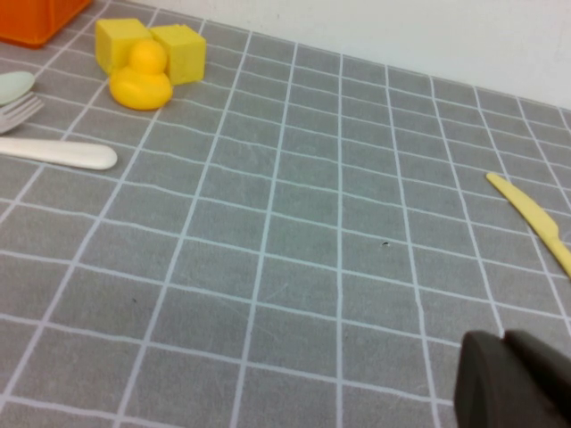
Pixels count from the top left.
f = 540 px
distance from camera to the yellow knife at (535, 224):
44.1 centimeters.
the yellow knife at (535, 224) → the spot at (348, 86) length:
22.8 centimeters.
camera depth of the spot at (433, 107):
56.3 centimeters.
